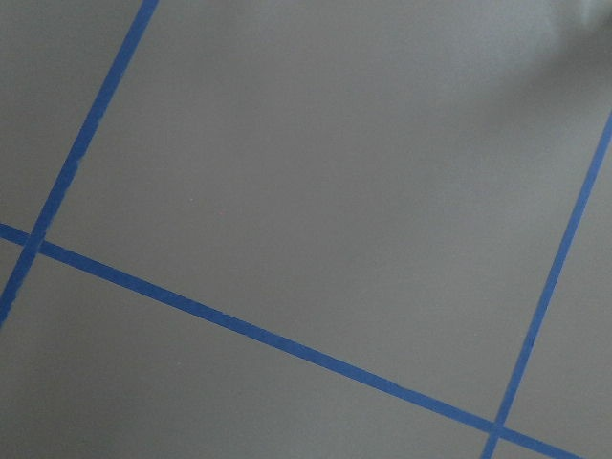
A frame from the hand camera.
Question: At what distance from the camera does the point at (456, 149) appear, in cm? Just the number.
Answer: 37.7

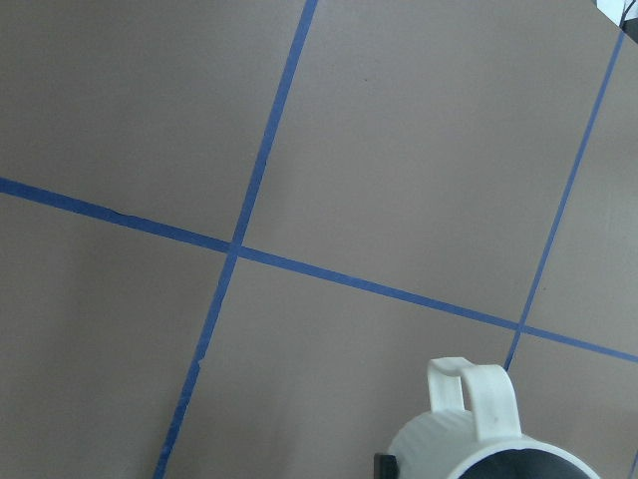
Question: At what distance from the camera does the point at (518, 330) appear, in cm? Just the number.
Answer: 58.8

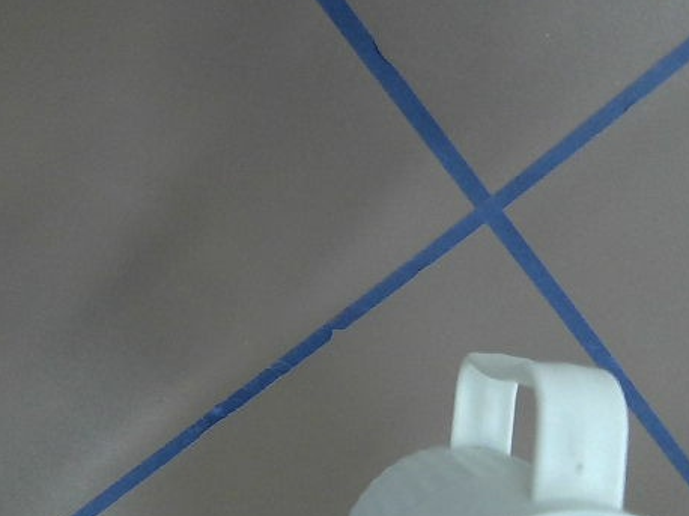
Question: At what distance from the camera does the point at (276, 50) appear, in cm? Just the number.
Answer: 32.3

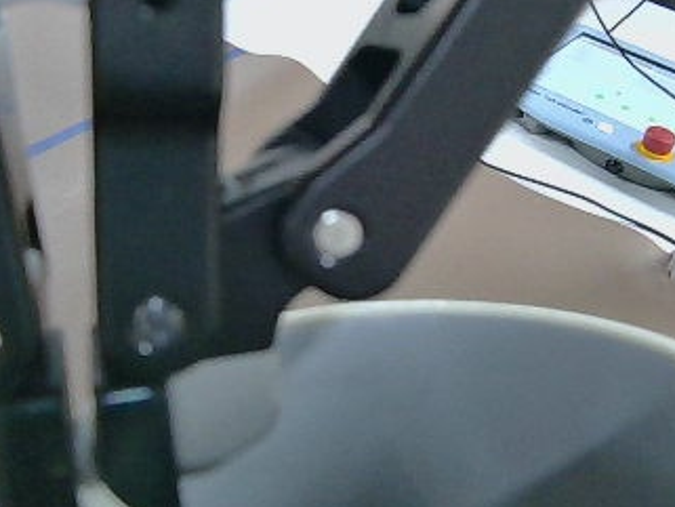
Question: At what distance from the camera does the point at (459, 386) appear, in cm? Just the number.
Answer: 15.7

